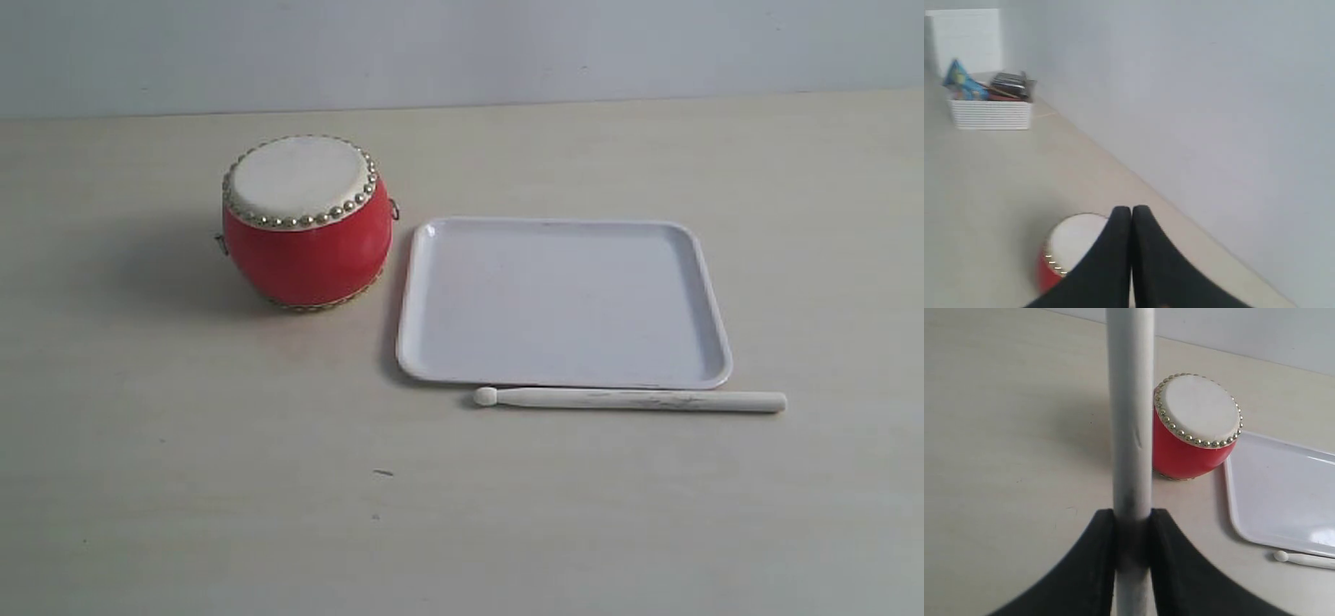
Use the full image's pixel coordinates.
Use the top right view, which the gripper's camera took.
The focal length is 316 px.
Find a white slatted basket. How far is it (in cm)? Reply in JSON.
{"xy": [989, 115], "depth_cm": 87.8}
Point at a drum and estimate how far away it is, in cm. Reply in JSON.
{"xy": [1068, 250], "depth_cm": 44.8}
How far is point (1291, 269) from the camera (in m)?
0.508
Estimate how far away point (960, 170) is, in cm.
73.8
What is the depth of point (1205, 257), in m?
0.614
